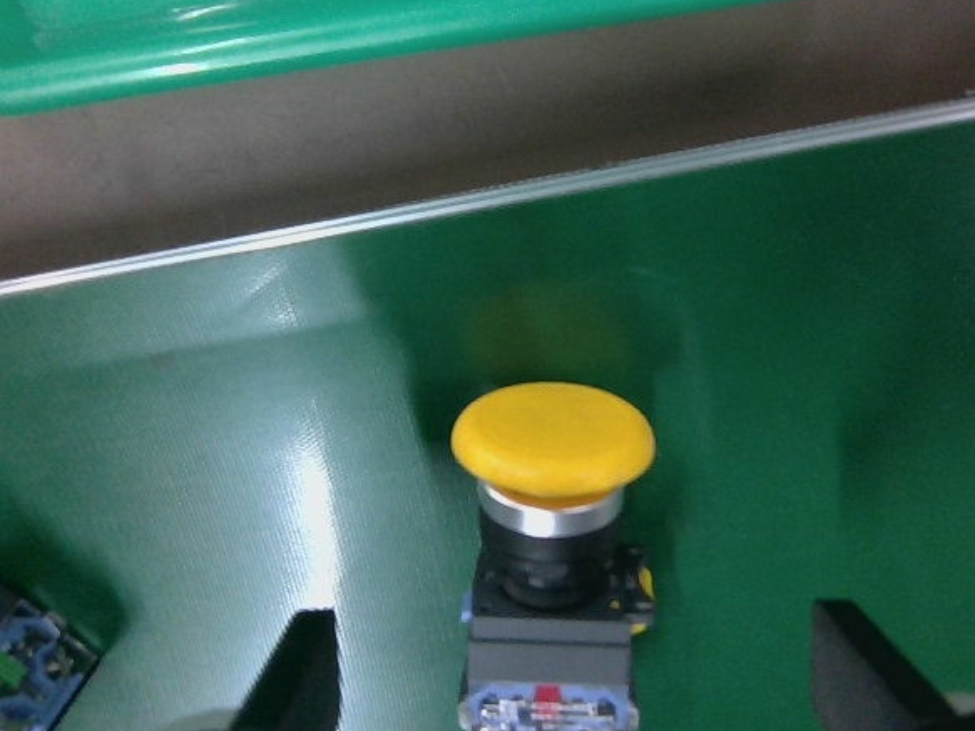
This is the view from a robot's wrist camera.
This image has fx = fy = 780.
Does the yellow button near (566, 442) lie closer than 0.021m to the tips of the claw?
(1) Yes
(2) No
(2)

